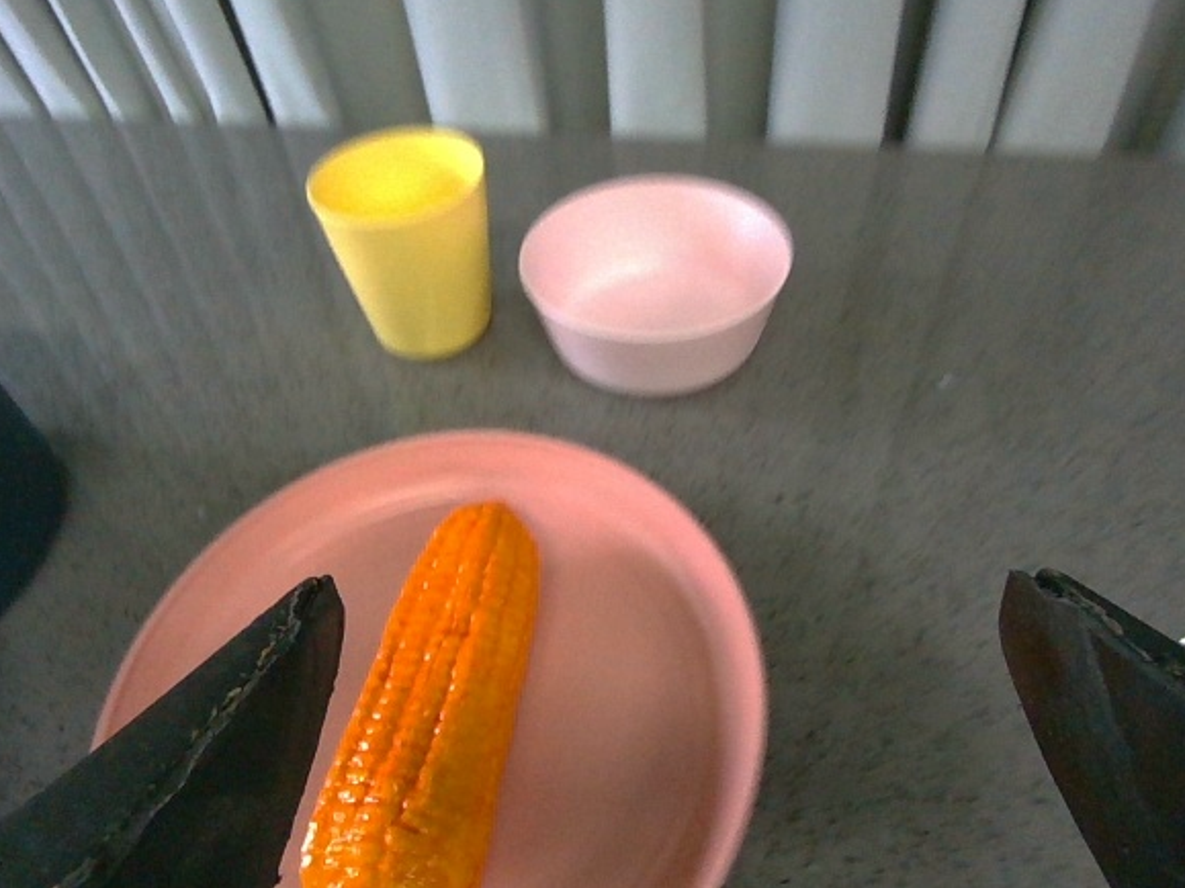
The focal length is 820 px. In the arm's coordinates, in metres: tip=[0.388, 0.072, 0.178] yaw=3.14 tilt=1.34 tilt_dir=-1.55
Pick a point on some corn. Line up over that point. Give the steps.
Corn: at (408, 798)
Where the gripper would land: below the image
Error right in the image ~ -0.062 m
Error up in the image ~ 0.023 m
Image right, in the arm's axes = (cos(yaw), sin(yaw)) = (cos(3.14), sin(3.14)) = (-1.000, 0.002)
Image up, in the arm's axes = (-sin(yaw), cos(yaw)) = (-0.002, -1.000)
Move = error right * image right + error up * image up = -0.062 * (-1.000, 0.002) + 0.023 * (-0.002, -1.000) = (0.062, -0.023) m
Goal = tip + move = (0.388, 0.072) + (0.062, -0.023) = (0.450, 0.049) m
Distance to move = sqrt(0.062**2 + (-0.023)**2) = 0.066 m
Lined up before the move (within 0.02 m)? 0.066 >= 0.02, so no
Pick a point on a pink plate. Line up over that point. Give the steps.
Pink plate: at (641, 733)
Where the gripper would land: below the image
Error right in the image ~ -0.004 m
Error up in the image ~ 0.059 m
Image right, in the arm's axes = (cos(yaw), sin(yaw)) = (cos(3.14), sin(3.14)) = (-1.000, 0.002)
Image up, in the arm's axes = (-sin(yaw), cos(yaw)) = (-0.002, -1.000)
Move = error right * image right + error up * image up = -0.004 * (-1.000, 0.002) + 0.059 * (-0.002, -1.000) = (0.004, -0.059) m
Goal = tip + move = (0.388, 0.072) + (0.004, -0.059) = (0.392, 0.013) m
Distance to move = sqrt(0.004**2 + (-0.059)**2) = 0.059 m
Lined up before the move (within 0.02 m)? 0.059 >= 0.02, so no
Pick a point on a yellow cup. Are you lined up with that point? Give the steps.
Yellow cup: at (408, 283)
Where the gripper would land: below the image
Error right in the image ~ -0.095 m
Error up in the image ~ 0.240 m
Image right, in the arm's axes = (cos(yaw), sin(yaw)) = (cos(3.14), sin(3.14)) = (-1.000, 0.002)
Image up, in the arm's axes = (-sin(yaw), cos(yaw)) = (-0.002, -1.000)
Move = error right * image right + error up * image up = -0.095 * (-1.000, 0.002) + 0.240 * (-0.002, -1.000) = (0.095, -0.240) m
Goal = tip + move = (0.388, 0.072) + (0.095, -0.240) = (0.483, -0.168) m
Distance to move = sqrt(0.095**2 + (-0.240)**2) = 0.258 m
Lined up (within 0.02 m)? 0.258 >= 0.02, so no
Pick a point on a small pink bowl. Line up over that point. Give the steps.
Small pink bowl: at (653, 277)
Where the gripper would land: below the image
Error right in the image ~ 0.015 m
Error up in the image ~ 0.306 m
Image right, in the arm's axes = (cos(yaw), sin(yaw)) = (cos(3.14), sin(3.14)) = (-1.000, 0.002)
Image up, in the arm's axes = (-sin(yaw), cos(yaw)) = (-0.002, -1.000)
Move = error right * image right + error up * image up = 0.015 * (-1.000, 0.002) + 0.306 * (-0.002, -1.000) = (-0.016, -0.306) m
Goal = tip + move = (0.388, 0.072) + (-0.016, -0.306) = (0.372, -0.234) m
Distance to move = sqrt((-0.016)**2 + (-0.306)**2) = 0.306 m
Lined up before the move (within 0.02 m)? 0.306 >= 0.02, so no
